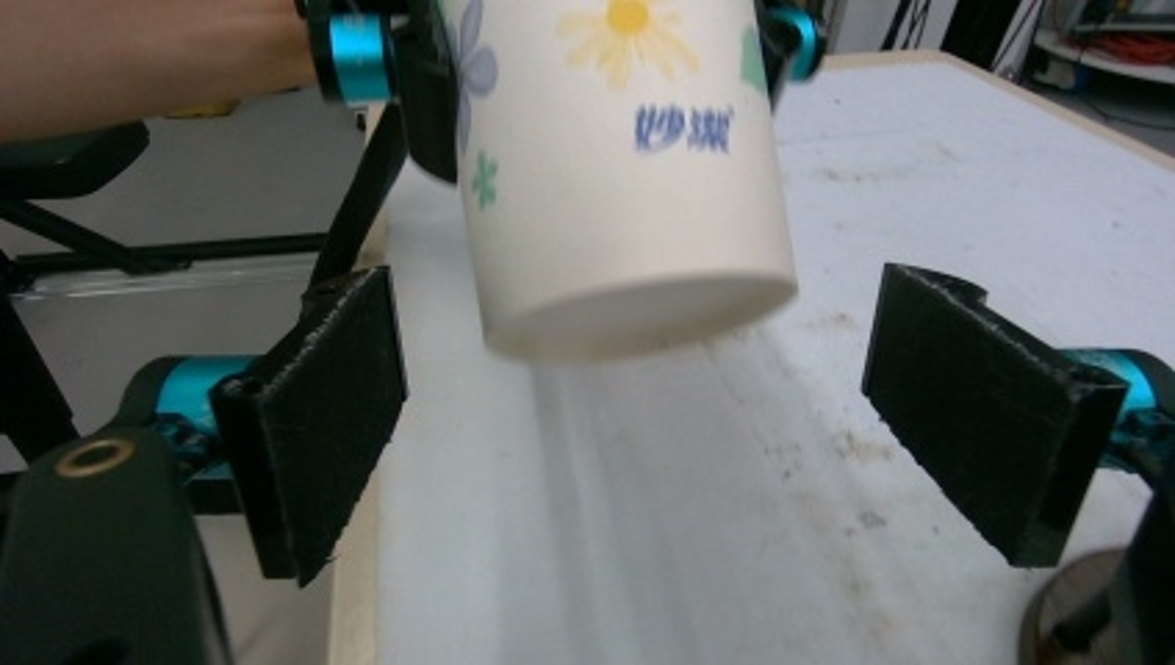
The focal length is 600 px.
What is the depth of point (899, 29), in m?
1.151
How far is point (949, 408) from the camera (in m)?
0.087
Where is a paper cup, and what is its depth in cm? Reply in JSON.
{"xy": [619, 167], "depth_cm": 8.8}
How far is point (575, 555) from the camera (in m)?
0.194
